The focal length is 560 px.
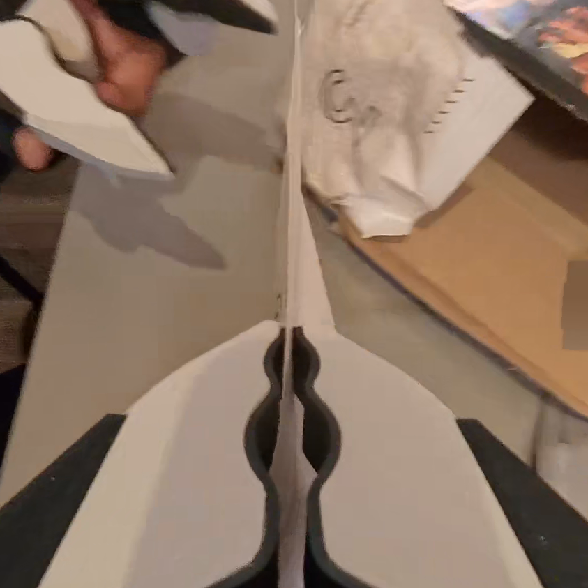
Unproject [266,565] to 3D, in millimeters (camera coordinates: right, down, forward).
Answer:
(-3, 35, 67)

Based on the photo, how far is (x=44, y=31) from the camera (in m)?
0.230

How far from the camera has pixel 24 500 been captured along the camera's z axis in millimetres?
76

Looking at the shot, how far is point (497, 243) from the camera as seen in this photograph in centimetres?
34.0

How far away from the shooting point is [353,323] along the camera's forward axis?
33.0cm

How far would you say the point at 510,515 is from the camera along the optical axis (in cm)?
7.5

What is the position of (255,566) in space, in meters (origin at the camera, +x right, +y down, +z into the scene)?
(-0.005, 0.035, 0.066)

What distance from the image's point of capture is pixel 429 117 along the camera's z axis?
0.290 m

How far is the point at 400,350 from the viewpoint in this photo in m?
0.319

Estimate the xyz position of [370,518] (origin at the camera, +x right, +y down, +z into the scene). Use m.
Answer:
(0.011, 0.031, 0.074)

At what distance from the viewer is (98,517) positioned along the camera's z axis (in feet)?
0.240

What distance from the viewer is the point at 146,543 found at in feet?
0.227
